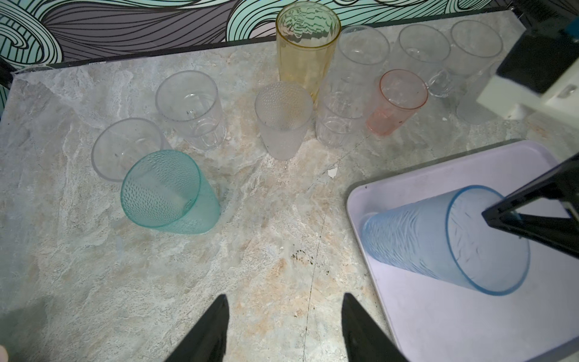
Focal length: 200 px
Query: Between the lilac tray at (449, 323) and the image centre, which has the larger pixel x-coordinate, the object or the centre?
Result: the object
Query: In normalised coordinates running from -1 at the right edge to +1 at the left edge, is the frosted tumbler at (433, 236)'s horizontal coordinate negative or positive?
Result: negative
